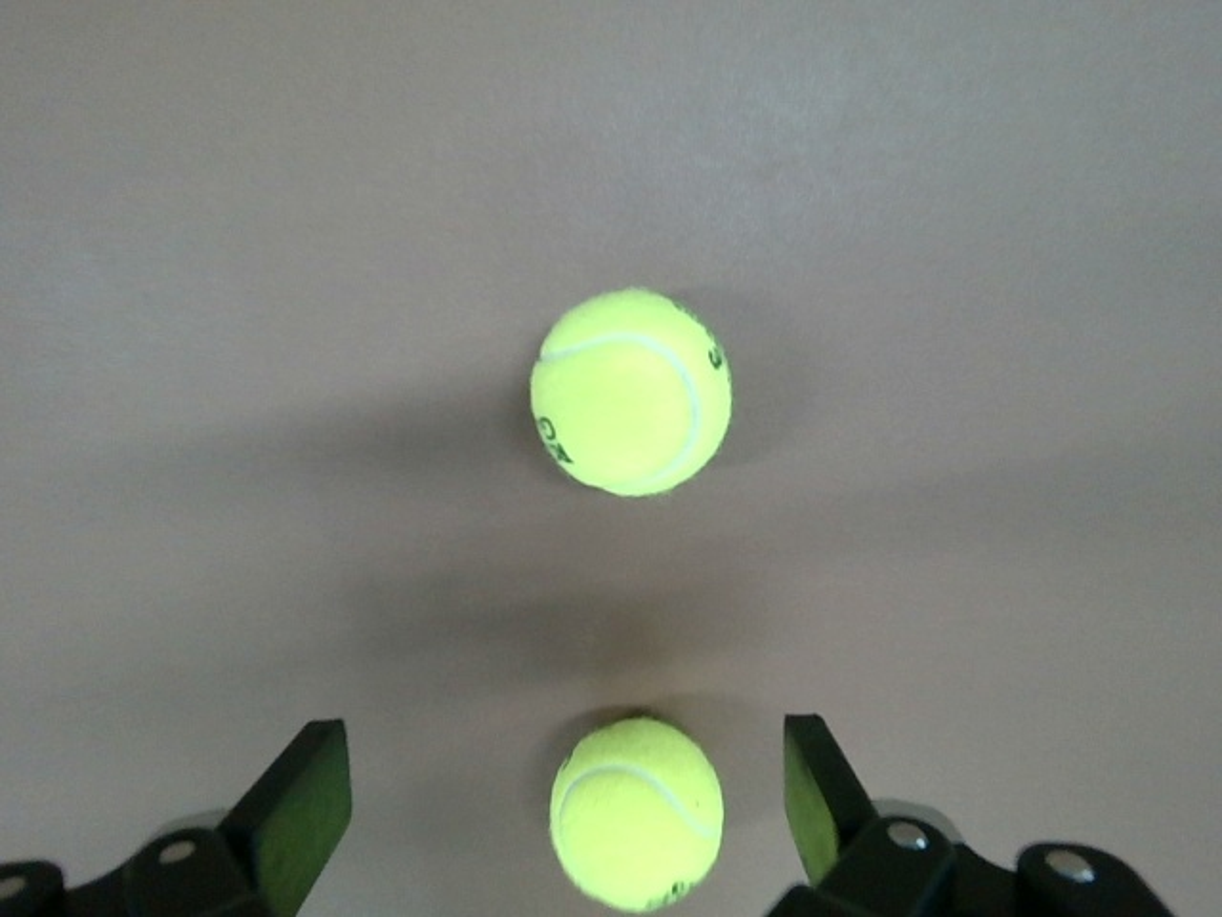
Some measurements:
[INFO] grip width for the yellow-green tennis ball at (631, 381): 2.6in.
